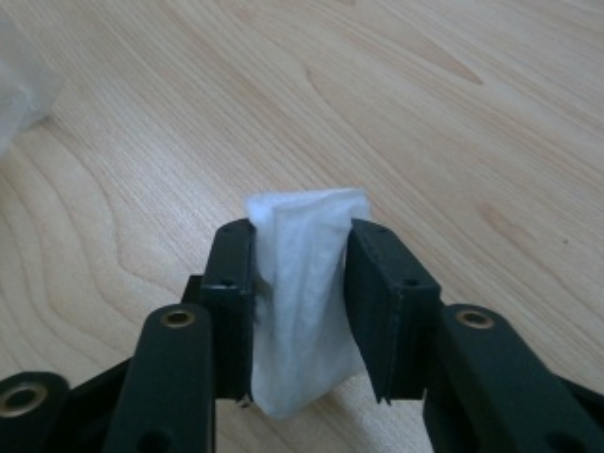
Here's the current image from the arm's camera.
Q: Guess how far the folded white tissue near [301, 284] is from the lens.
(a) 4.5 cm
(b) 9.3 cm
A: (b) 9.3 cm
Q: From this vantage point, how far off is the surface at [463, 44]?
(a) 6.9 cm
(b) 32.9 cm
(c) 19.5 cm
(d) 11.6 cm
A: (c) 19.5 cm
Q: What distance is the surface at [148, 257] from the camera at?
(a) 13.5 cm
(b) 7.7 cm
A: (a) 13.5 cm
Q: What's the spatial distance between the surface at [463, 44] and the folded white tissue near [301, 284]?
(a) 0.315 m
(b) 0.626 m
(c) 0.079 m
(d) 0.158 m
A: (d) 0.158 m
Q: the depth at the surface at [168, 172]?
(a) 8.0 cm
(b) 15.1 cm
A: (b) 15.1 cm
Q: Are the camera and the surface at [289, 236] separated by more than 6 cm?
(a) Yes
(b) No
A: (a) Yes
